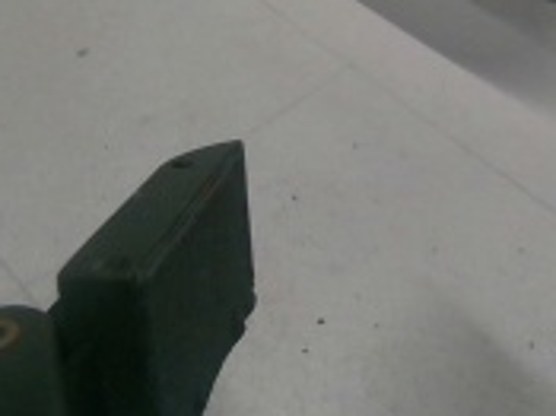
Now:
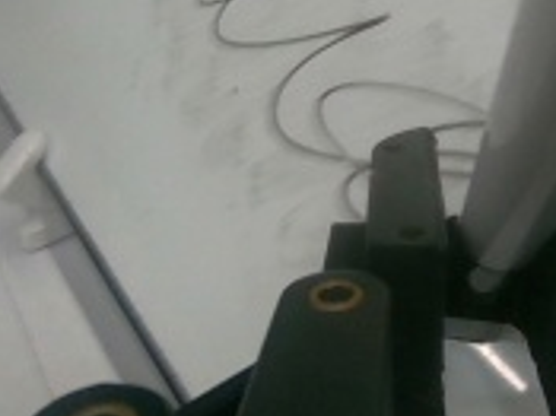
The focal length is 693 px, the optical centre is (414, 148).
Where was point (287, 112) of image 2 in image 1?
out of view
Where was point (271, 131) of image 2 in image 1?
out of view
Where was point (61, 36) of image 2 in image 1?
out of view
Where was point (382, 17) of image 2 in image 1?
out of view
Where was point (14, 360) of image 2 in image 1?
out of view
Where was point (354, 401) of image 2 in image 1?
on the gripper
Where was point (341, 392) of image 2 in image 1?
on the gripper
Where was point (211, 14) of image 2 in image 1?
out of view
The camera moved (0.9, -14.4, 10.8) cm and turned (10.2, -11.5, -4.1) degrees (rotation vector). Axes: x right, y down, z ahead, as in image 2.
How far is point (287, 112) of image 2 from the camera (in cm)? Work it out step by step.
In image 1: out of view, so can't triangulate
Depth ≈ 15.5 cm
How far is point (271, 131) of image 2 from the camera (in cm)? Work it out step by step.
In image 1: out of view, so can't triangulate
Depth ≈ 15.6 cm
